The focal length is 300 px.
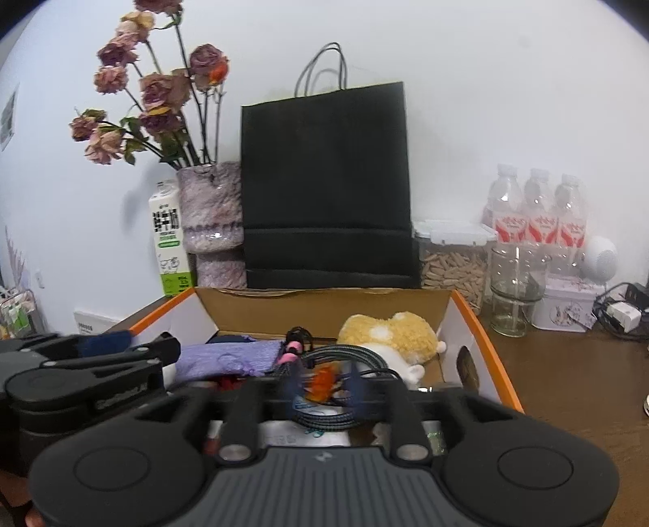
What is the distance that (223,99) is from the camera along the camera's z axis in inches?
19.38

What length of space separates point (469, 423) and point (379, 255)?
1.185 feet

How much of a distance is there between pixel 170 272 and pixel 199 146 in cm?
25.7

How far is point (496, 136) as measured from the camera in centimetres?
39.6

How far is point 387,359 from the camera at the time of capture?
0.246m

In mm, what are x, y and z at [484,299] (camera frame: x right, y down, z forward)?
(237, 10, 407)

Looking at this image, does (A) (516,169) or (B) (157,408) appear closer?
(B) (157,408)

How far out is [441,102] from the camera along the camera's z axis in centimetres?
40.2

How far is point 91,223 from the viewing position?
74.0 cm

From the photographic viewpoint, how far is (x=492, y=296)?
37.1 centimetres

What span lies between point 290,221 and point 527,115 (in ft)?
1.470

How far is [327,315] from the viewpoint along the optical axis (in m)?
0.360

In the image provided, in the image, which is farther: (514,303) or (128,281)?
(128,281)

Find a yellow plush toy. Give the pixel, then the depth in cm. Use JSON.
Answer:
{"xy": [391, 334], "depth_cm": 27.6}

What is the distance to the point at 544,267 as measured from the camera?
367 mm

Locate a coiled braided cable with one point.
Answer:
[345,356]

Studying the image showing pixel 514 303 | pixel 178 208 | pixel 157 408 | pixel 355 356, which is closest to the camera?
pixel 157 408

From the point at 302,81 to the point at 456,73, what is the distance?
0.273 meters

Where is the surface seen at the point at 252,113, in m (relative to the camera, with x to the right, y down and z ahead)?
(-0.112, -0.278, 0.397)

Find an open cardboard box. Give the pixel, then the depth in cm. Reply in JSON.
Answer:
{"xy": [464, 328], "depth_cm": 26.6}
